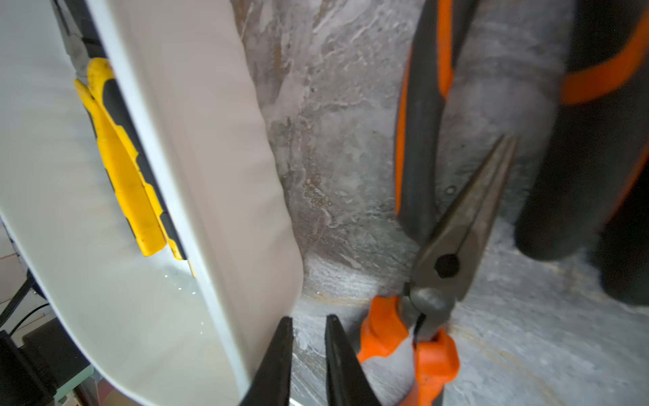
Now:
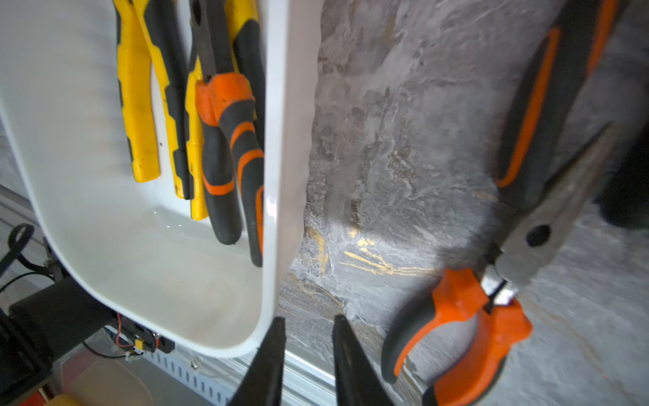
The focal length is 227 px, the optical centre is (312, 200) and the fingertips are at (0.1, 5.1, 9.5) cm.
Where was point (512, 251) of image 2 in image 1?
[424, 283]
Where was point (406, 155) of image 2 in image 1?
[318, 183]
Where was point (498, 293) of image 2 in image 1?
[419, 327]
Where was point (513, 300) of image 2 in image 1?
[438, 335]
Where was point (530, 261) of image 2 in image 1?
[444, 293]
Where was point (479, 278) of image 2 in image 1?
[398, 310]
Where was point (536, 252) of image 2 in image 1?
[449, 283]
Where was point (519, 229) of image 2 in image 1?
[425, 259]
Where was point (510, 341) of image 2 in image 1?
[437, 383]
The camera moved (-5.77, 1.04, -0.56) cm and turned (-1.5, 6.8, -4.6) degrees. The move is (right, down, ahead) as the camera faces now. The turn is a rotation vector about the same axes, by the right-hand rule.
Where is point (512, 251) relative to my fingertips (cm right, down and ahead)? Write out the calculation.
Match in image 1: (424, 283)
Lens distortion: small
Corrected for the turn = (424, 283) rotated by (1.5, -6.8, 4.6) degrees = (385, 280)
Parallax in x = 385 - 512 = -127 px
Pixels from centre = 385 - 312 = 73 px
Depth = (focal length × move right - pixels from centre × move ahead) / parallax = (227 × (-5.77) - 73 × (-0.56)) / (-127) = (-1309.79 - (-40.88)) / (-127) = -1268.91 / (-127) = 10.0 cm
Right of the camera ≈ 8.9 cm
Down from the camera ≈ 2.1 cm
From the fingertips = (right, down, depth) - fingertips = (8.9, 2.1, 10.0) - (0.1, 5.1, 9.5) = (8.8, -3.0, 0.5) cm
If I closed now, would that point be between the fingertips? no
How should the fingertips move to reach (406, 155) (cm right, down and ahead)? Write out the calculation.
Match in image 1: (318, 183)
Lens distortion: small
Corrected for the turn = (318, 183) rotated by (1.5, -6.8, 4.6) degrees = (293, 176)
Parallax in x = 293 - 406 = -113 px
Pixels from centre = 293 - 312 = -19 px
Depth = (focal length × move right - pixels from centre × move ahead) / parallax = (227 × (-5.77) - (-19) × (-0.56)) / (-113) = (-1309.79 - 10.64) / (-113) = -1320.43 / (-113) = 11.7 cm
Right of the camera = (x - centre x) × depth / focal length = (406 - 312) × 11.7 / 227 = 4.8 cm
Down from the camera = (y - centre y) × depth / focal length = (155 - 200) × 11.7 / 227 = -2.3 cm
From the fingertips = (right, down, depth) - fingertips = (4.8, -2.3, 11.7) - (0.1, 5.1, 9.5) = (4.7, -7.4, 2.2) cm
If I closed now, would that point be between the fingertips? no
